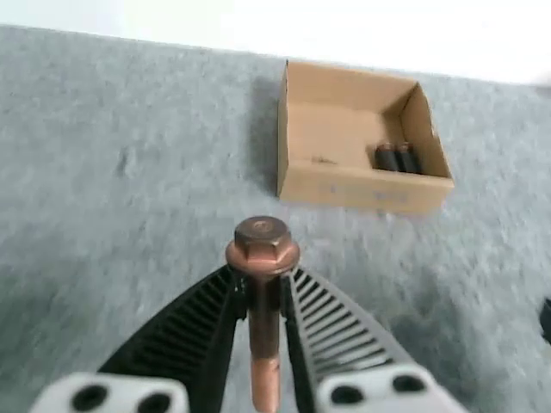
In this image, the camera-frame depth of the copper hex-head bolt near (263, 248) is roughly 10.8 centimeters.
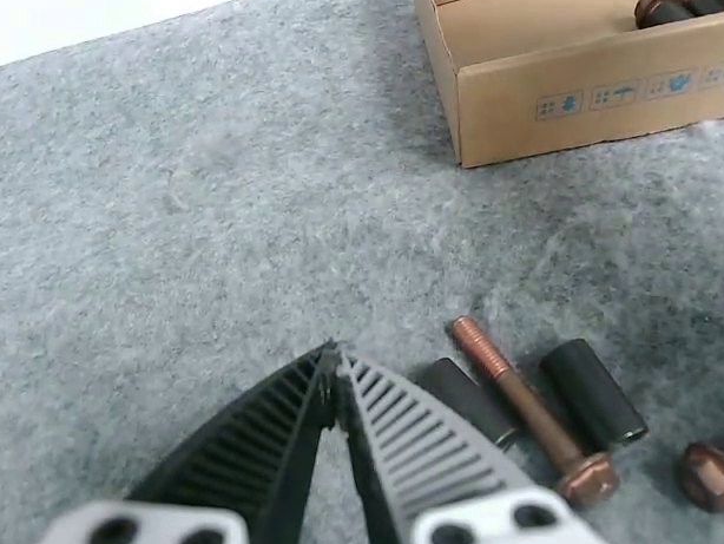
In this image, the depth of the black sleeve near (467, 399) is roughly 17.2 centimeters.
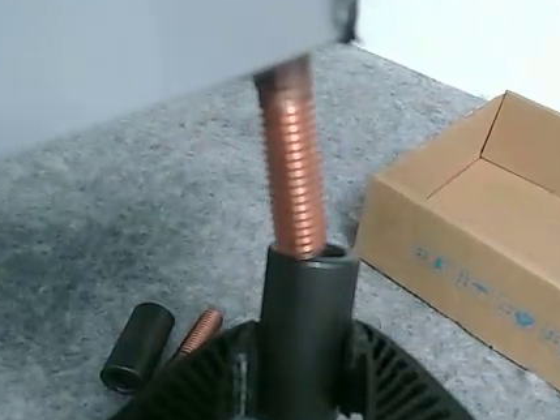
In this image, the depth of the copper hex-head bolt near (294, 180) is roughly 11.2 centimeters.
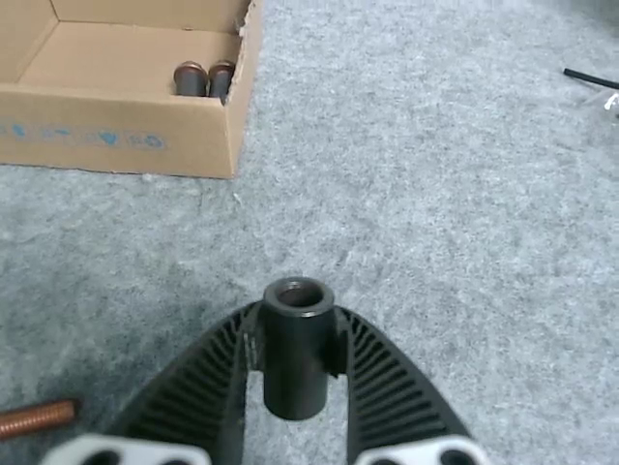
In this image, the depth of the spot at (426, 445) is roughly 7.3 centimeters.
